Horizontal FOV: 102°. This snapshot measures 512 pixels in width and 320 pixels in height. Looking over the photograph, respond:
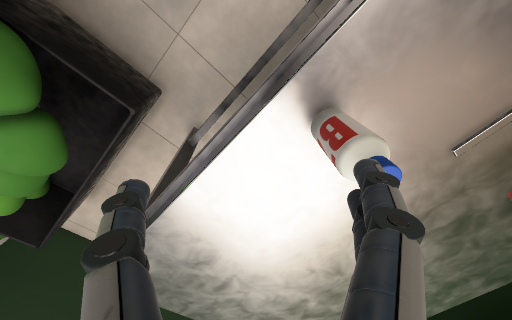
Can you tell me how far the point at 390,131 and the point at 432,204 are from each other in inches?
8.25

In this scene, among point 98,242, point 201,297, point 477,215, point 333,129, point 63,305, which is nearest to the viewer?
point 98,242

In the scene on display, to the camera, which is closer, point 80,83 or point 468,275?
point 468,275

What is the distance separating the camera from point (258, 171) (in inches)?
14.07

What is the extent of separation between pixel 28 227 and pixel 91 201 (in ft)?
1.10

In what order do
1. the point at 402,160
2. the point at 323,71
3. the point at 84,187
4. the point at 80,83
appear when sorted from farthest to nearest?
the point at 80,83, the point at 84,187, the point at 402,160, the point at 323,71

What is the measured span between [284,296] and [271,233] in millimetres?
245

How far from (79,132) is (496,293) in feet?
8.37

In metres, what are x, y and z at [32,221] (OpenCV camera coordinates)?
(-1.209, 0.333, 1.124)

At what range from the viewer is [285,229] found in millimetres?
430

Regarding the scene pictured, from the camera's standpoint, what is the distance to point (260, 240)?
442 millimetres

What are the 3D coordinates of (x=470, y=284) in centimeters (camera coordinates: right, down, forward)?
(58.8, 34.1, 56.9)

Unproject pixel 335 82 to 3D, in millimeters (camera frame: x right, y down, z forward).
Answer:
(112, -109, 292)

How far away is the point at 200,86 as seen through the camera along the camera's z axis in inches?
42.88

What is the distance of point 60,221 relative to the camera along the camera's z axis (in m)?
1.00

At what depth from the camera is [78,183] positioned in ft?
4.34

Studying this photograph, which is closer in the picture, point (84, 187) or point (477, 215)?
point (477, 215)

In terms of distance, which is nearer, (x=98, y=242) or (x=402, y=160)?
(x=98, y=242)

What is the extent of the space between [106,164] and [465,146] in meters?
1.33

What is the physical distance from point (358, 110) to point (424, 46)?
10.9cm

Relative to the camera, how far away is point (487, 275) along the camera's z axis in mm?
551

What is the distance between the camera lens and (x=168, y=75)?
1056 millimetres

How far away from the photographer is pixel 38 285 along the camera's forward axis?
1241mm
